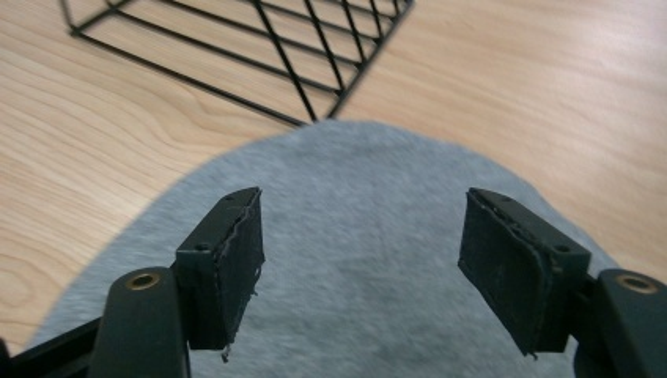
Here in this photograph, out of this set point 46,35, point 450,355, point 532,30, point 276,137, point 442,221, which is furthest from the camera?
point 532,30

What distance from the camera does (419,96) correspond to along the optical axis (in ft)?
0.695

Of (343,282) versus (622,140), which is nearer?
(343,282)

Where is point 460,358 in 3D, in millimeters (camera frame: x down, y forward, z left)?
(64, 129, -48)

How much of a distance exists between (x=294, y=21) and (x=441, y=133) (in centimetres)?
13.9

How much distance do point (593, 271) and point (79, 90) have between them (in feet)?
0.911

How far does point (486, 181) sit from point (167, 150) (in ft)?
0.542

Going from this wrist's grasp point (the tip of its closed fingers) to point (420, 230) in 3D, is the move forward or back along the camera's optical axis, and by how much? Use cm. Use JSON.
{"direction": "forward", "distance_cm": 4.3}

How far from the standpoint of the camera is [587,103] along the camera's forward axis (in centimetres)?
21.6

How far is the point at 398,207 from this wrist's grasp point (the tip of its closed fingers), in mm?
55

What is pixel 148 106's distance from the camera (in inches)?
7.82

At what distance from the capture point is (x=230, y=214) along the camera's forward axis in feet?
0.269

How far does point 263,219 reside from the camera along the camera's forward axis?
157mm

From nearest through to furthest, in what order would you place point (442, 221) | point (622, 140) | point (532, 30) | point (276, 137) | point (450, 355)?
point (450, 355) < point (442, 221) < point (276, 137) < point (622, 140) < point (532, 30)

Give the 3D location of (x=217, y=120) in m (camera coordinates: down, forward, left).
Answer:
(-0.039, 0.194, 0.065)

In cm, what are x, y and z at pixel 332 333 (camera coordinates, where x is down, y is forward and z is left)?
(5.6, 13.3, 0.0)

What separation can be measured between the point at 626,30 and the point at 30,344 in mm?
404

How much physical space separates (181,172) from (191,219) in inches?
1.33

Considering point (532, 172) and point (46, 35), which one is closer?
point (532, 172)

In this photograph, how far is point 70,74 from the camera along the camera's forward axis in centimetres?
21.0

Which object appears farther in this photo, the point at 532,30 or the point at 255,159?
the point at 532,30

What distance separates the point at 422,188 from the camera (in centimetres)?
16.7

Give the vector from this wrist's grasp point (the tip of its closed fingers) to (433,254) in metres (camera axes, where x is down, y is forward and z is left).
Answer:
(0.022, 0.038, -0.035)

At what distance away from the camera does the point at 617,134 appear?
0.663 ft

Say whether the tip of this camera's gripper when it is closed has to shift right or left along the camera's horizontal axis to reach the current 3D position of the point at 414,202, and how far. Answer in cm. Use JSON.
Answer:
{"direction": "right", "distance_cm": 3.0}

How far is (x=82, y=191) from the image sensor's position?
6.53 inches

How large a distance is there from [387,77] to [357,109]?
36mm
